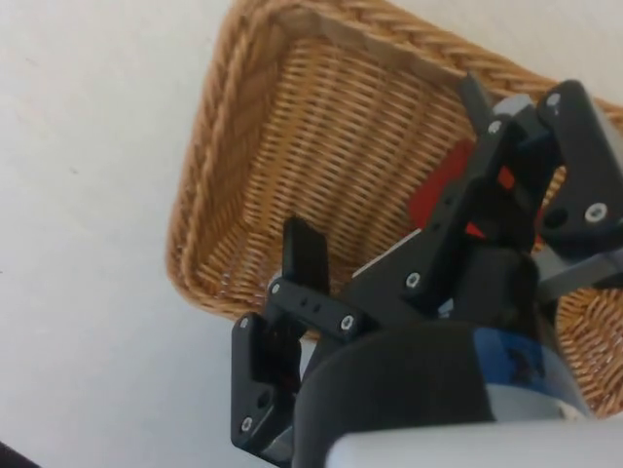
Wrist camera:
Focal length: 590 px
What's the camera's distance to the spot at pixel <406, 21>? 24.8 cm
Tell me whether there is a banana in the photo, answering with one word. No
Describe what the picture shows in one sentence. A black robotic gripper with jointed fingers reaches over a brown woven basket that has a red object in it, on a pale surface.
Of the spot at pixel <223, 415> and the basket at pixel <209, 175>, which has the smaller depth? the basket at pixel <209, 175>
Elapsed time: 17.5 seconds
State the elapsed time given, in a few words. 17.5 seconds
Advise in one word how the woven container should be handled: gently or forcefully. Gently
